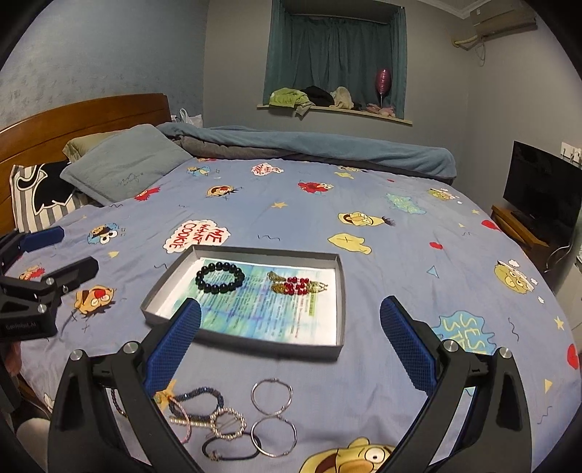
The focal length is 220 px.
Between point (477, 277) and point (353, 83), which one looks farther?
point (353, 83)

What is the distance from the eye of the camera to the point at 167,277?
354 millimetres

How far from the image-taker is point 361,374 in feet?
0.739

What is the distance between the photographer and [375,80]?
210.1 cm

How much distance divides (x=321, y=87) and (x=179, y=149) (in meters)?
2.038

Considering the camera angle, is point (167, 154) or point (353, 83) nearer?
point (167, 154)

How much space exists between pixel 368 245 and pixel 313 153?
0.811 m

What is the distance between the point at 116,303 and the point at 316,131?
89.67 inches

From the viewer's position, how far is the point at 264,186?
81.5cm

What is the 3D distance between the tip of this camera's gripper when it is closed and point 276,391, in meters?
0.162

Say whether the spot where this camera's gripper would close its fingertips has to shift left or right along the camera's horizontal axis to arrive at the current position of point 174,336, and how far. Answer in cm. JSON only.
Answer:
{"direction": "left", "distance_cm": 4.7}

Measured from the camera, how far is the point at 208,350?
10.26 inches

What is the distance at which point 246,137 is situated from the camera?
3.890 ft

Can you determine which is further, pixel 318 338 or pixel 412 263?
pixel 412 263

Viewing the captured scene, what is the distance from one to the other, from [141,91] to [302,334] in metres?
1.928

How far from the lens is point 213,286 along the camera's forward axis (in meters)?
0.357

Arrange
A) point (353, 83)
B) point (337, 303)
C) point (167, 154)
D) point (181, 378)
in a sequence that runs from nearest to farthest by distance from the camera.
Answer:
point (181, 378) < point (337, 303) < point (167, 154) < point (353, 83)

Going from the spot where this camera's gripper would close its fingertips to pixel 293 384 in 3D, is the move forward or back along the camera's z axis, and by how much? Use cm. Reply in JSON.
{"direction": "forward", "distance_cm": 9.2}

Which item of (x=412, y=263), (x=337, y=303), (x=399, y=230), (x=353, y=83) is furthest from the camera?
(x=353, y=83)

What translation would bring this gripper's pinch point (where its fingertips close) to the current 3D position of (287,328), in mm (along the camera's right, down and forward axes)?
(-3, 91, 171)

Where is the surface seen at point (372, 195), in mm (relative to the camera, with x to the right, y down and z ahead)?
(302, -153, 757)

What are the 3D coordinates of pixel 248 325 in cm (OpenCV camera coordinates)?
(-5.8, 12.6, 30.5)

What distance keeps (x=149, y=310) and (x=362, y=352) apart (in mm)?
322

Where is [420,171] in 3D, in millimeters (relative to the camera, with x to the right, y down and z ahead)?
(714, -359, 1017)

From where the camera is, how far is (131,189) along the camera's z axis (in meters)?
0.714

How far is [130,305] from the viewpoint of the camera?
0.311m

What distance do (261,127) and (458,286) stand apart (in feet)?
7.648
